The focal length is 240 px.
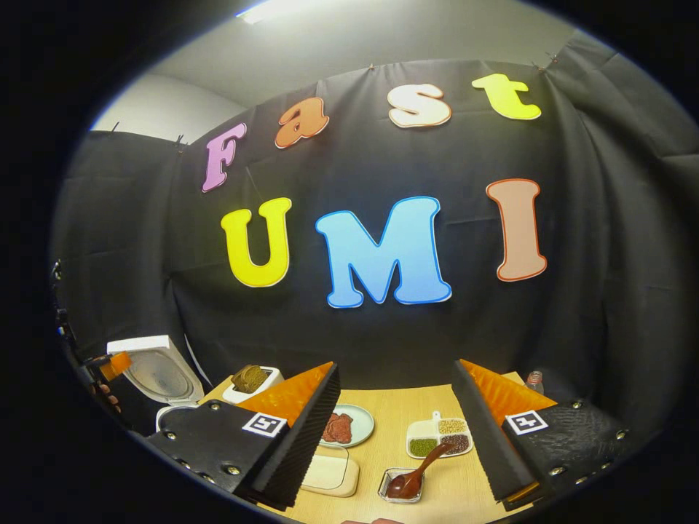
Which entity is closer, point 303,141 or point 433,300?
point 433,300

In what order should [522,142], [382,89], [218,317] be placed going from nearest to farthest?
[522,142], [382,89], [218,317]

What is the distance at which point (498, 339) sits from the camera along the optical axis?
1.617ft

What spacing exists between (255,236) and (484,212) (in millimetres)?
652

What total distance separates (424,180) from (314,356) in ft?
2.112

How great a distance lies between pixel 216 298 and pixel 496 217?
3.011ft

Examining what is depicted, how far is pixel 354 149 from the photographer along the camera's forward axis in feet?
1.920

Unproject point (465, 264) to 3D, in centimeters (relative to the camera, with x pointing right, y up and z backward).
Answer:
(27.3, -0.6, -50.3)

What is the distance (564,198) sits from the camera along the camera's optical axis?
1.297 ft

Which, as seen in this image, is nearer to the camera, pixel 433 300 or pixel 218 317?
pixel 433 300

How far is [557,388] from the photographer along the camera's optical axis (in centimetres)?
41.4

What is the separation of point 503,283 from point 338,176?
534mm

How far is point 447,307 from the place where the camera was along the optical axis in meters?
0.525

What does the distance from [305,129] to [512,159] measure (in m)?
0.631

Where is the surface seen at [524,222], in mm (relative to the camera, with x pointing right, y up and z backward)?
(417, 115, -441)

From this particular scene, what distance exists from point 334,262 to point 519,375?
2.200ft

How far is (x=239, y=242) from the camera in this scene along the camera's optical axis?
2.275ft

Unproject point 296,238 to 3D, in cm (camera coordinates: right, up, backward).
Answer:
(-15.0, 7.4, -64.2)

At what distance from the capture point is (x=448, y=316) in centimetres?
52.6

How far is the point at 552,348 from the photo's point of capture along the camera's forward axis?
0.438 m

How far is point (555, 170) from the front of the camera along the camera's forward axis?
39.6 cm

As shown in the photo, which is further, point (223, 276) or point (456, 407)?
point (223, 276)

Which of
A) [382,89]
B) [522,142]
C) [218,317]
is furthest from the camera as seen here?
[218,317]
